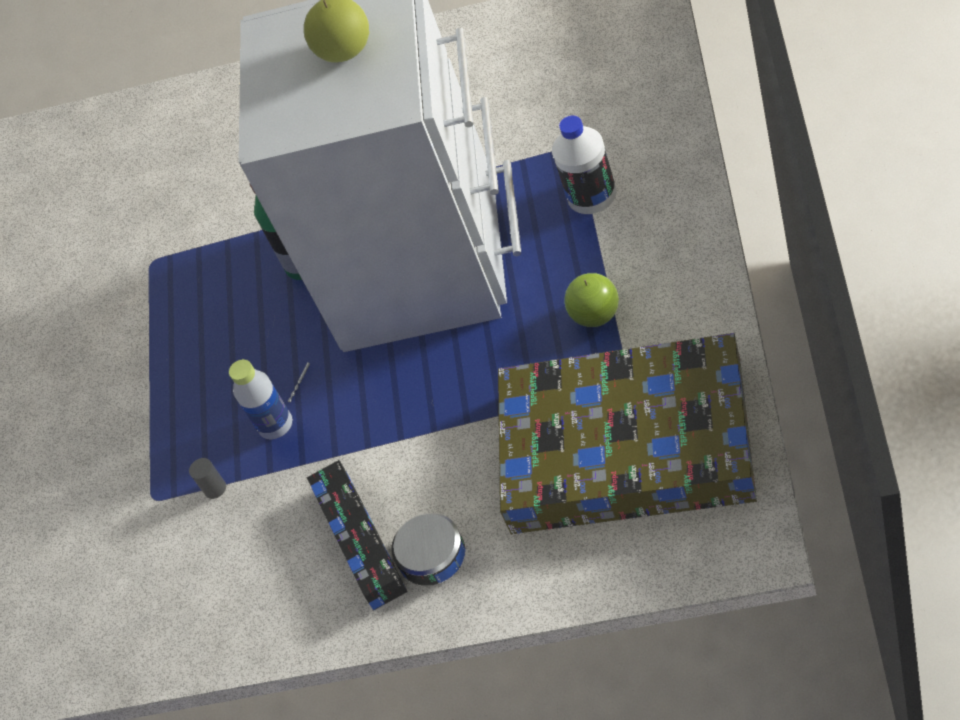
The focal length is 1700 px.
Operator: Give me the depth of the box at pixel [624, 435]. Answer in feet. Round it.
Robot: 7ft.
Operator: the camera and the cylinder at pixel [207, 478] less than 15ft apart? Answer yes or no.
Robot: Yes.
Operator: how far between the cylinder at pixel [207, 478] and the spot at [373, 322]
Answer in feet. Round it.
Robot: 1ft.
